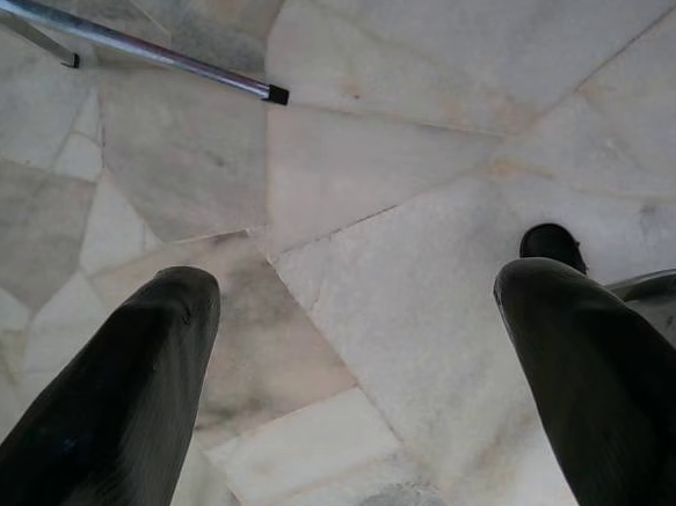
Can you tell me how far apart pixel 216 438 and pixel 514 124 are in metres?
0.652

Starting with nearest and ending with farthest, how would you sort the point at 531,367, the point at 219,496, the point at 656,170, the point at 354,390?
the point at 531,367 < the point at 656,170 < the point at 354,390 < the point at 219,496

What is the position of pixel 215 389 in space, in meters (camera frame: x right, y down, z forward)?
(-0.198, 0.222, 0.761)

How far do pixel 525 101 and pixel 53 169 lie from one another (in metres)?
0.777

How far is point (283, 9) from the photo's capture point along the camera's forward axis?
2.201 feet

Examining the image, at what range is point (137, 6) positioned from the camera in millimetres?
743

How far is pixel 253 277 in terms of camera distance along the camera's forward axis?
28.34 inches

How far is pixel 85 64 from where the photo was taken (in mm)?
791

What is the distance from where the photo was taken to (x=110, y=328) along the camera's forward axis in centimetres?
7.5

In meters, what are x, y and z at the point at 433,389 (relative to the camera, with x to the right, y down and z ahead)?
(0.132, 0.190, 0.652)

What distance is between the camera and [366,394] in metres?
0.682

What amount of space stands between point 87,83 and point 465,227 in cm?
66.1

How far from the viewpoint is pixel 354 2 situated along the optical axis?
2.115ft

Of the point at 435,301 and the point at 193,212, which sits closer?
the point at 435,301

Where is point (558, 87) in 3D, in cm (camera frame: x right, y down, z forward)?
(27.2, -20.4, 58.8)

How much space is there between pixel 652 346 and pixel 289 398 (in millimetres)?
697

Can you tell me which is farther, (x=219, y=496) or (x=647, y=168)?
(x=219, y=496)

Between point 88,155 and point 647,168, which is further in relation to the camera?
point 88,155

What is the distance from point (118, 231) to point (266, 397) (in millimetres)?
373

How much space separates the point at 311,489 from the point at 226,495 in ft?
0.513

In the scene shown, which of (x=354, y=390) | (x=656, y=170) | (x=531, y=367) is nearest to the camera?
(x=531, y=367)

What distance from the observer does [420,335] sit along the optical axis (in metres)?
0.652

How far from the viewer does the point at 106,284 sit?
81.6 cm
